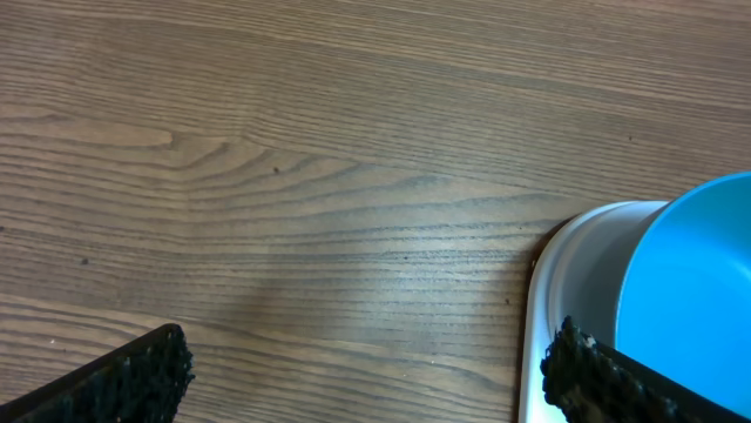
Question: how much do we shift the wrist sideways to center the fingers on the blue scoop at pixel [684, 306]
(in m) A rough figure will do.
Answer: 0.18m to the right

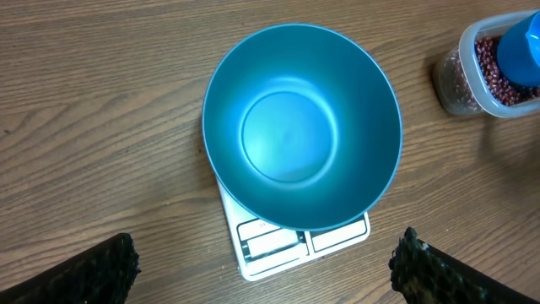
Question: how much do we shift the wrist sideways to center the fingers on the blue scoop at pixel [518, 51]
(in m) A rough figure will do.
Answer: 0.28m to the right

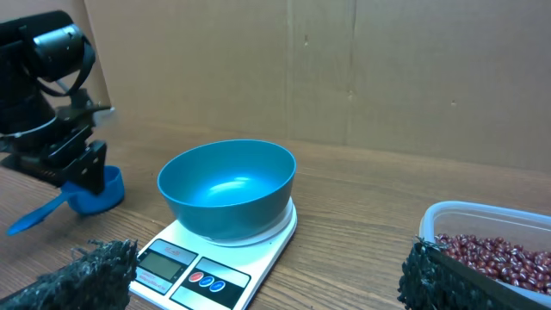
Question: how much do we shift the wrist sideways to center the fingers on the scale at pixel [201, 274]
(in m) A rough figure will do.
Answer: 0.08m to the left

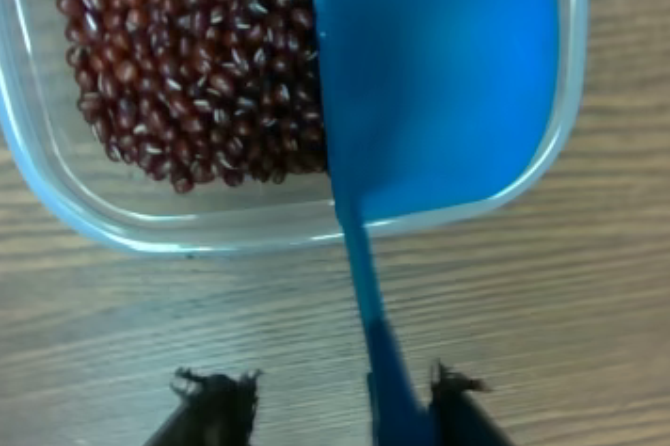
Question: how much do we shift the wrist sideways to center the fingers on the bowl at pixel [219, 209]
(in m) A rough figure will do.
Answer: 0.04m to the left

